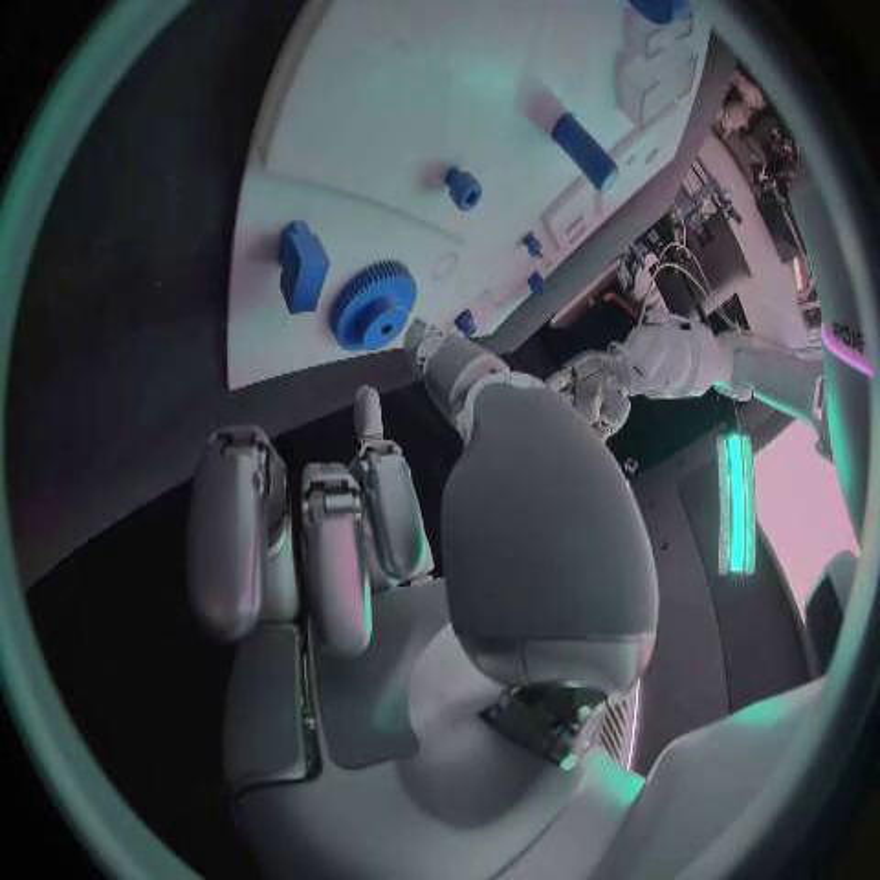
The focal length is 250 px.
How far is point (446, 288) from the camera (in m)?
0.201
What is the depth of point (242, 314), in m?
0.095
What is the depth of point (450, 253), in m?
0.159
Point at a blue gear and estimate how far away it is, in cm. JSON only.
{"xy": [374, 307], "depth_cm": 13.4}
